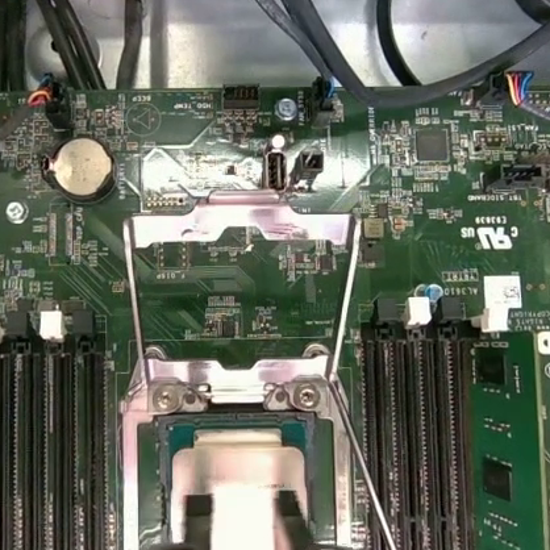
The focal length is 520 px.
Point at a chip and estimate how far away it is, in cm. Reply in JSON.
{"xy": [430, 140], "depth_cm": 18.5}
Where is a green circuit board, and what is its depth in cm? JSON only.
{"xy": [466, 228], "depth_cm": 18.2}
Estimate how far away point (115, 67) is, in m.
0.202
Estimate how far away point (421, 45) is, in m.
0.201
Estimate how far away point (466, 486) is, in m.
0.170
